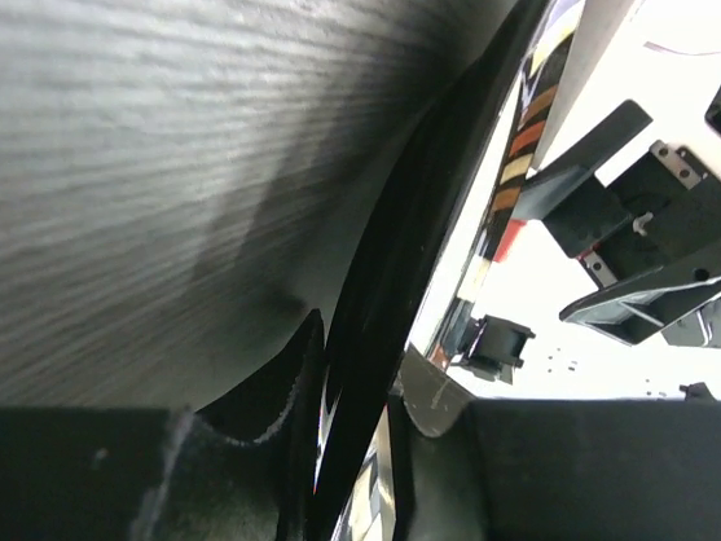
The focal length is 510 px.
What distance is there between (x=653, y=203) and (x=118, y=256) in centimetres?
36.6

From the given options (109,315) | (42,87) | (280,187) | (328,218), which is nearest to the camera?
(42,87)

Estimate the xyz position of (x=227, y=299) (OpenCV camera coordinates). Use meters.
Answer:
(-0.024, 0.005, 0.090)

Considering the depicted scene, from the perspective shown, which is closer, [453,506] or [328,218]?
[453,506]

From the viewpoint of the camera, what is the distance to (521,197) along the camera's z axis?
33.1cm

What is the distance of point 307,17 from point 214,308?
0.049 m

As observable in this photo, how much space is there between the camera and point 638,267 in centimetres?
34.8

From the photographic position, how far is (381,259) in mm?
104

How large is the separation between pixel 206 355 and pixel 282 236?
1.05 inches

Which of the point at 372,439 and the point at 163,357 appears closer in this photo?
the point at 163,357

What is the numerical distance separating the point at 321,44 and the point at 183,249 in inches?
1.41

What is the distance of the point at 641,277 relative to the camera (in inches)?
11.28

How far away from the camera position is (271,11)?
60mm

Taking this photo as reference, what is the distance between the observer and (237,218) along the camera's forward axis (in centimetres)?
7.9

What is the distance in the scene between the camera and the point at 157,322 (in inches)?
2.88

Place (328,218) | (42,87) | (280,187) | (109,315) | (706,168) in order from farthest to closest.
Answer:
1. (706,168)
2. (328,218)
3. (280,187)
4. (109,315)
5. (42,87)

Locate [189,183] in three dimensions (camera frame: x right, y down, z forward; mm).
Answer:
(-21, -11, 63)

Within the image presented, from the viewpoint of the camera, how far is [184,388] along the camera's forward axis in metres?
0.094

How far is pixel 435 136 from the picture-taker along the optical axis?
102 mm

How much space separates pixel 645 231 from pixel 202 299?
1.080ft

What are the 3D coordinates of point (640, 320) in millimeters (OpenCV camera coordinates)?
(179, 32, 322)

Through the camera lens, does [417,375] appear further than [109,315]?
Yes

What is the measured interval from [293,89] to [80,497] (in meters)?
0.059
